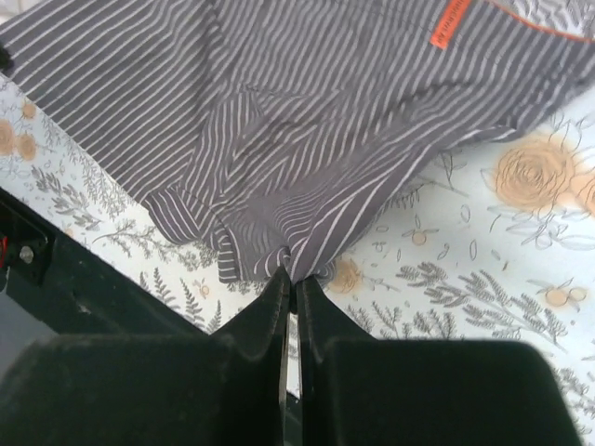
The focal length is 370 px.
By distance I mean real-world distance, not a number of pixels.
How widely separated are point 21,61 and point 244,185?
162 millimetres

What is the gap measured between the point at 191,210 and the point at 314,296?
20.4cm

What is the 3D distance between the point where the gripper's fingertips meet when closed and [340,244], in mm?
30

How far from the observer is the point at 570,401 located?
23.0 cm

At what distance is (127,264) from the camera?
0.355m

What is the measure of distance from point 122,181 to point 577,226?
32.0cm

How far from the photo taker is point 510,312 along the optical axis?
235 millimetres

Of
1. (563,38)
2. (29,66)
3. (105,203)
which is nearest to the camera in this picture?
(563,38)

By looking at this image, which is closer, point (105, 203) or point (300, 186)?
point (300, 186)

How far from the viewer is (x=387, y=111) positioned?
22.2 cm

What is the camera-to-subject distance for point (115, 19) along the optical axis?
0.253 meters

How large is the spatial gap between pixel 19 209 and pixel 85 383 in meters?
0.475

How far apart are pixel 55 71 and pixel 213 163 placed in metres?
0.120

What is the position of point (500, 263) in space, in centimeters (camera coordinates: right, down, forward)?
(13.0, 2.3, 23.3)

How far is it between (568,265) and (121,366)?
260 mm

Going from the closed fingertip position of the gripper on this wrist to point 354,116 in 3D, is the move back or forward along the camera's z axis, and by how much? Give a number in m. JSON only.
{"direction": "forward", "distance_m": 0.081}

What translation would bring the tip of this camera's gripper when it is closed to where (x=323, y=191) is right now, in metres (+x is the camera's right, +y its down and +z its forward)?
(0.017, -0.041, 0.076)

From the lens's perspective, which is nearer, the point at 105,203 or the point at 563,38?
the point at 563,38

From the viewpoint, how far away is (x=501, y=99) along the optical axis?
0.205 meters

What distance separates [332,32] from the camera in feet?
0.758

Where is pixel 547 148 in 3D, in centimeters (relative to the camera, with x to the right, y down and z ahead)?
(14.8, -4.7, 21.4)

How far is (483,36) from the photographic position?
0.204m

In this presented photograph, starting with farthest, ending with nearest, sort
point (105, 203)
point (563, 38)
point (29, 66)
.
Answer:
point (105, 203)
point (29, 66)
point (563, 38)

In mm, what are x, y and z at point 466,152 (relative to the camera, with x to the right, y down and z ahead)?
(107, -47, 231)

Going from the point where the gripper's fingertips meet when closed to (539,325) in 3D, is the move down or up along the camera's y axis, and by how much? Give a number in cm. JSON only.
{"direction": "down", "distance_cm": 4.4}

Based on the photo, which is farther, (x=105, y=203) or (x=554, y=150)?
(x=105, y=203)

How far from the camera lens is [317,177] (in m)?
0.240
